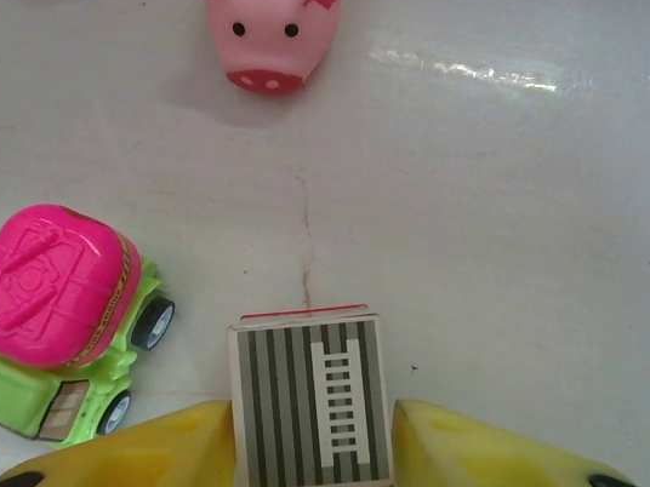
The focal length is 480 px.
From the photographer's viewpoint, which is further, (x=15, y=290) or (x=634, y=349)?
(x=634, y=349)

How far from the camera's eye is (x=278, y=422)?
0.257ft

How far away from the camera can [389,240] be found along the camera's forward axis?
0.386ft

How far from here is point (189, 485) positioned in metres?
0.061

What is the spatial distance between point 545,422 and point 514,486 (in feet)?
0.156

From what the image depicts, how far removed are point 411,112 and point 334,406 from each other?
3.01 inches

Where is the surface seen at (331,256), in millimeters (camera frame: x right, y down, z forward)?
(2, 3, 117)

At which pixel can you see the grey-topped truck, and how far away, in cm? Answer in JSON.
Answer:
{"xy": [309, 380], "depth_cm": 7.9}

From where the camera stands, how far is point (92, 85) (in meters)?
0.122

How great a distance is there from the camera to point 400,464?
8.5 cm

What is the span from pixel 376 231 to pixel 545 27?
0.225 feet

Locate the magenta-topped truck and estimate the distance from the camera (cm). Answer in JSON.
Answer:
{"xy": [45, 285], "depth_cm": 8.3}

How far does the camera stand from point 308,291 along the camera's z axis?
116 millimetres

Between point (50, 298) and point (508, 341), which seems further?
point (508, 341)

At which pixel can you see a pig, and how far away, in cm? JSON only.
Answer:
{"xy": [267, 18], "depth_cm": 9.9}

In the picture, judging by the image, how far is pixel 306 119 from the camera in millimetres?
121

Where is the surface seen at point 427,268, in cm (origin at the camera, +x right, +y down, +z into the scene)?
(2.5, 0.6, 11.7)

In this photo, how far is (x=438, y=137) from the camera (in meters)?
0.121

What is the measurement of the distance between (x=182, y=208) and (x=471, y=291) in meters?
0.074

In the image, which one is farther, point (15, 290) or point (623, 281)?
point (623, 281)
